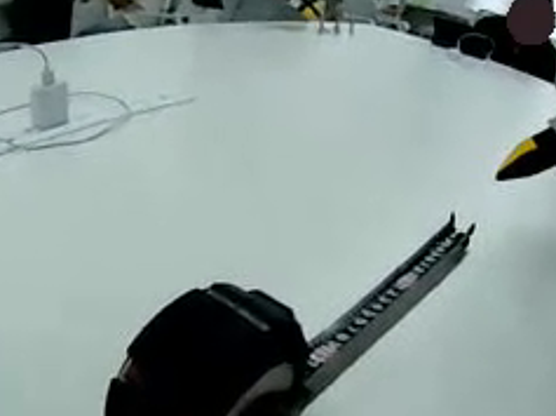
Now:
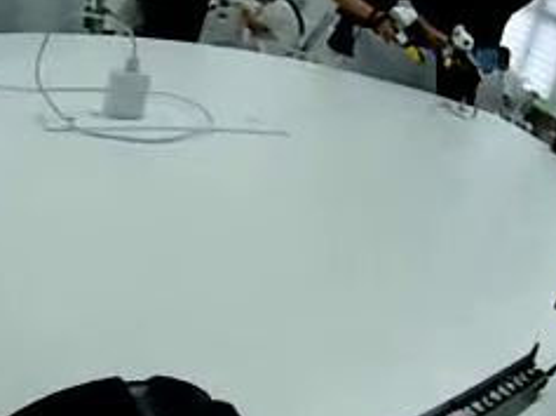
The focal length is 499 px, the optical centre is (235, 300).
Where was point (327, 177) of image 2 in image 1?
[241, 127]
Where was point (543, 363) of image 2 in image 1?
[461, 226]
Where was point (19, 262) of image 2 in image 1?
[31, 266]
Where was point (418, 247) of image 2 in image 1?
[335, 165]
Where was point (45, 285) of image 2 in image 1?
[62, 277]
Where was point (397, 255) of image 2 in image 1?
[320, 175]
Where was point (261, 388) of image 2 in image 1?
hidden
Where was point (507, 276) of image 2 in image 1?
[416, 168]
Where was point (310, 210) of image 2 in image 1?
[238, 159]
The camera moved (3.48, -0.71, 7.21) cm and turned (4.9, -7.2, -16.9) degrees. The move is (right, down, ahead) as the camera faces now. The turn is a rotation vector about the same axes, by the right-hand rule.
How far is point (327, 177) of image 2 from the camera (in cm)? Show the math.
In image 1: (241, 127)
Lens distortion: too large to triangulate
Estimated depth: about 50.4 cm
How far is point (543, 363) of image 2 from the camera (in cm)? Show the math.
In image 1: (461, 226)
Lens distortion: too large to triangulate
Estimated depth: about 32.1 cm
